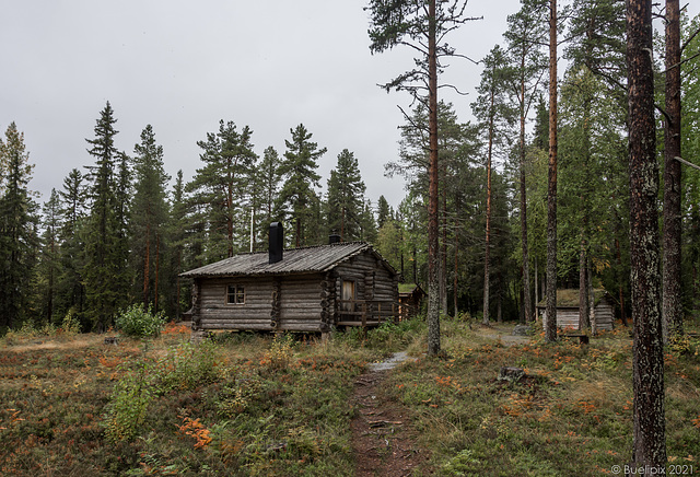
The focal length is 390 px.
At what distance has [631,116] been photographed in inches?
236

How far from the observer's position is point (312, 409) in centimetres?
915

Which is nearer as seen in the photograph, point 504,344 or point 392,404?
point 392,404

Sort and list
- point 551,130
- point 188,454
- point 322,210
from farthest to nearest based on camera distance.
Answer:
1. point 322,210
2. point 551,130
3. point 188,454

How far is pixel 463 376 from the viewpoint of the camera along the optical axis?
36.2 feet

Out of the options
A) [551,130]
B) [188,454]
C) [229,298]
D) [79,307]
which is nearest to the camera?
[188,454]

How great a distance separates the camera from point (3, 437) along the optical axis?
7840 millimetres

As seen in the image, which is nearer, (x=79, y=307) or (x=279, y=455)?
(x=279, y=455)

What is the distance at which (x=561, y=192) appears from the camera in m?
19.4

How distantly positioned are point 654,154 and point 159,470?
30.5 feet

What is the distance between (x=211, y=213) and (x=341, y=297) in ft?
65.0

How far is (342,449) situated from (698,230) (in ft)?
83.3

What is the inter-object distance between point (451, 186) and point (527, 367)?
17.9 metres

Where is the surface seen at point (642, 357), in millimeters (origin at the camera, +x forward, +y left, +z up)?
(5590, -4167, -1690)

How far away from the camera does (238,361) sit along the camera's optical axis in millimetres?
13945

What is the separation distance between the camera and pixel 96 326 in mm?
31719

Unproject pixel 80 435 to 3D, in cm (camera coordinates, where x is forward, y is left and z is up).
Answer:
(788, 541, -397)

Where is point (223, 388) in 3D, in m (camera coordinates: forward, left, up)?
(9.84, 3.17, -3.77)

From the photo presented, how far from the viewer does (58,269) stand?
128ft

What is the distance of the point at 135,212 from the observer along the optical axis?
1506 inches

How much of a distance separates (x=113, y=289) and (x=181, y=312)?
1502 centimetres

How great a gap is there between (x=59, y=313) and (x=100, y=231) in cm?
1730

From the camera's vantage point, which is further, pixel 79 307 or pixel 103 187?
pixel 79 307
